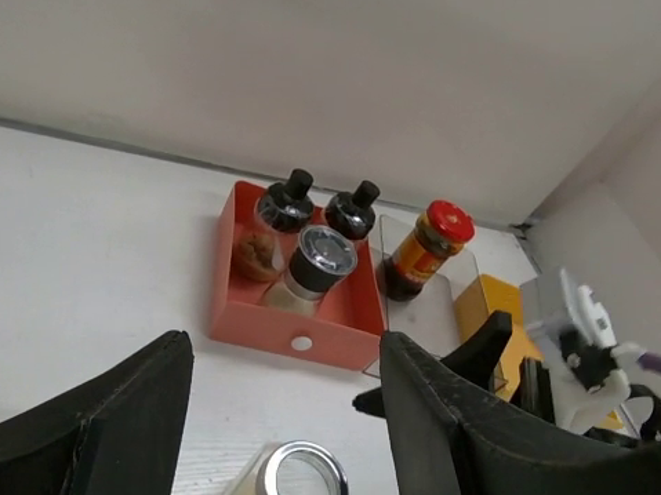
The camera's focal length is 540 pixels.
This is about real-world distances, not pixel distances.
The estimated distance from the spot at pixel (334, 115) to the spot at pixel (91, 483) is 0.713m.
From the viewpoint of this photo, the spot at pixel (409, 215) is 0.902m away.
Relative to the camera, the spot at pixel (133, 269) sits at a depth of 0.555m.
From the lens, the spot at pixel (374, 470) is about 0.530m away.
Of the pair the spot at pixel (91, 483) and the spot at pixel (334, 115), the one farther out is the spot at pixel (334, 115).
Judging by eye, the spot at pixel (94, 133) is 0.668m from the camera.
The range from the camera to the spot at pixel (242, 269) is 0.618m.
